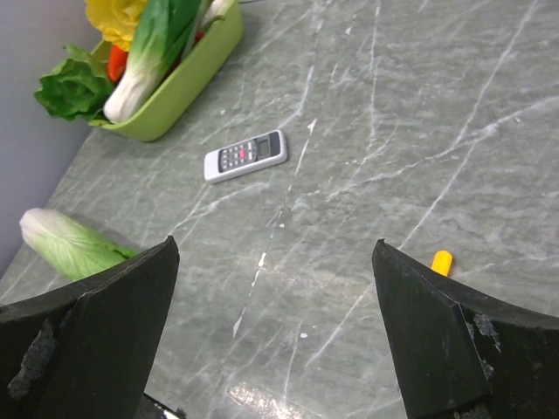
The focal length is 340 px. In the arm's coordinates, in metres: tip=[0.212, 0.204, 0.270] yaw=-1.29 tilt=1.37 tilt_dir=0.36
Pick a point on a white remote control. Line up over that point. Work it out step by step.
White remote control: at (257, 153)
Going straight down, the gripper lands at: (378, 329)
Offset right in the picture ~ -0.141 m
Offset up in the picture ~ 0.252 m
Picture right, in the arm's axes = (cos(yaw), sin(yaw)) = (cos(-1.29), sin(-1.29)) = (0.277, -0.961)
Picture up, in the arm's axes = (-sin(yaw), cos(yaw)) = (0.961, 0.277)
Move = offset right * picture right + offset up * picture up = -0.141 * (0.277, -0.961) + 0.252 * (0.961, 0.277) = (0.203, 0.205) m
New position = tip + move = (0.212, 0.204) + (0.203, 0.205) = (0.415, 0.409) m
Distance to move = sqrt(0.203**2 + 0.205**2) = 0.289 m
Lined up to begin with (within 0.02 m)? 0.289 >= 0.02, so no
